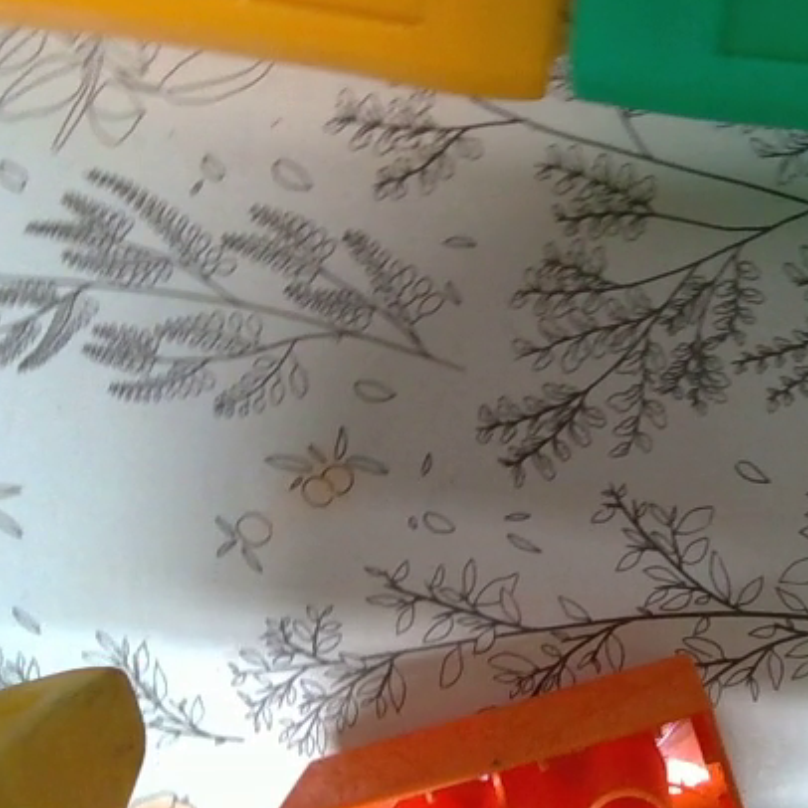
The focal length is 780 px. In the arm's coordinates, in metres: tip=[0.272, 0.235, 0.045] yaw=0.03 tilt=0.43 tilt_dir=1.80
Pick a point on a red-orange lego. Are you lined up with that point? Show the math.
Red-orange lego: pixel (600, 781)
Spot straight below the gripper: (540, 621)
Error right in the image ≈ 0.008 m
Error up in the image ≈ -0.018 m
Image right, in the arm's axes = (cos(yaw), sin(yaw)) = (cos(0.03), sin(0.03)) = (1.000, 0.030)
Image up, in the arm's axes = (-sin(yaw), cos(yaw)) = (-0.030, 1.000)
Move = error right * image right + error up * image up = 0.008 * (1.000, 0.030) + (-0.018) * (-0.030, 1.000) = (0.009, -0.018) m
Target = tip + move = (0.272, 0.235) + (0.009, -0.018) = (0.281, 0.217) m
Length of the move = sqrt(0.009^2 + (-0.018)^2) = 0.02012 m
Lined up (within 0.02 m)? 0.02012 >= 0.02, so no
